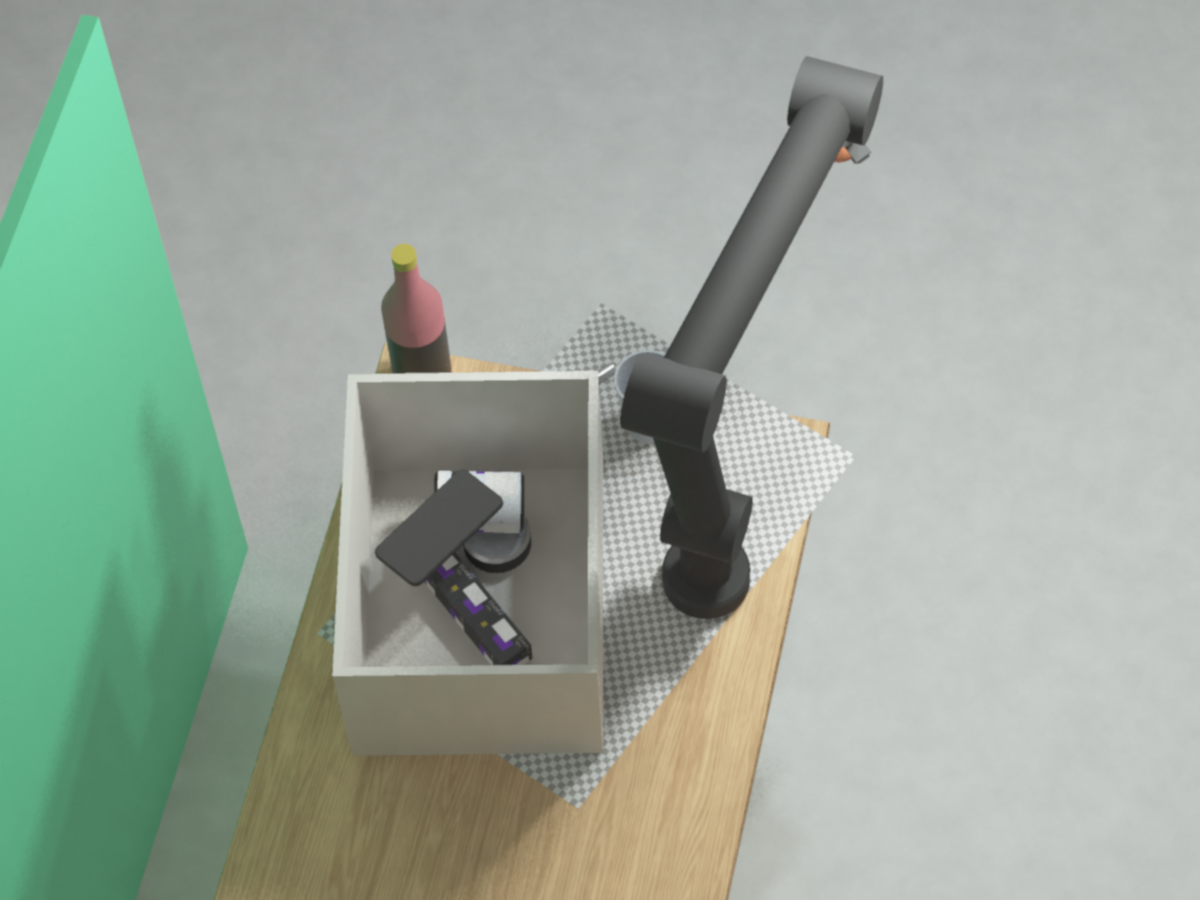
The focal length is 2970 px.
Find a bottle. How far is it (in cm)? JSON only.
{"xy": [414, 319], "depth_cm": 362.2}
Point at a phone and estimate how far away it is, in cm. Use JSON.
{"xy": [438, 527], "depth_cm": 356.1}
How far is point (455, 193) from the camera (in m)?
4.80
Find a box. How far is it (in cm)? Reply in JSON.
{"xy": [479, 614], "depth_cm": 359.7}
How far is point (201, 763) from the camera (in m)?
4.31
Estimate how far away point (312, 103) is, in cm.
490.3
